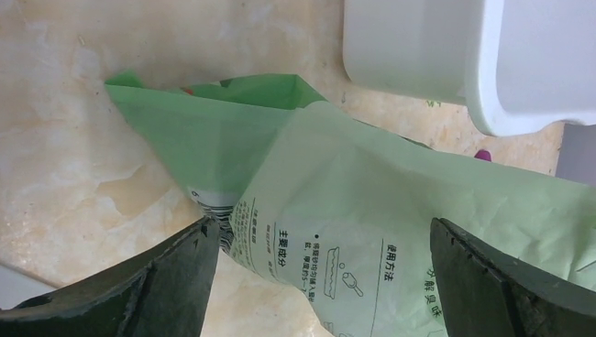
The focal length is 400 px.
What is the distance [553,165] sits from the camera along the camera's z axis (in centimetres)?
72.6

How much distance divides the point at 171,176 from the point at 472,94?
0.193 m

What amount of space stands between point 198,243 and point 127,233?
0.150m

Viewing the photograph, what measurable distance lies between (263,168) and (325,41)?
0.172 m

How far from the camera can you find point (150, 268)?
0.316 ft

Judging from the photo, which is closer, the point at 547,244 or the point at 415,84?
the point at 547,244

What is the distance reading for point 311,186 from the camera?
17.4 centimetres

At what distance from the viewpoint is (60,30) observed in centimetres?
21.6

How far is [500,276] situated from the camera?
8.8cm

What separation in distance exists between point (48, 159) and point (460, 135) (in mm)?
434

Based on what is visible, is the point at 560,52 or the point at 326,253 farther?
the point at 560,52

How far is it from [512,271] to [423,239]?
2.76 inches

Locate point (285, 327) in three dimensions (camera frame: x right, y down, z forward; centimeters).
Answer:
(-1.1, 14.5, 35.9)

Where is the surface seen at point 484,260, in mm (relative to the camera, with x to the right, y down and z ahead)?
(48, 24, 98)

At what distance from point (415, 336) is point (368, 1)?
0.769ft

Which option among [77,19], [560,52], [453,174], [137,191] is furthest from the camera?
[560,52]

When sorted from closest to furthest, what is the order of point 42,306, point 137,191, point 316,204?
1. point 42,306
2. point 316,204
3. point 137,191

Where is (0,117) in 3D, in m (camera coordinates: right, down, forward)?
(-0.149, -0.025, 0.207)

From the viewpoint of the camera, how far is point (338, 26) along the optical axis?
33.2 centimetres

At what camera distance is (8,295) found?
8.55 inches

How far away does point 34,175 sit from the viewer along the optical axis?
220mm

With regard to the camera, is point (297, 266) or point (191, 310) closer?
point (191, 310)

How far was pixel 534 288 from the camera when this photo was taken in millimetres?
78
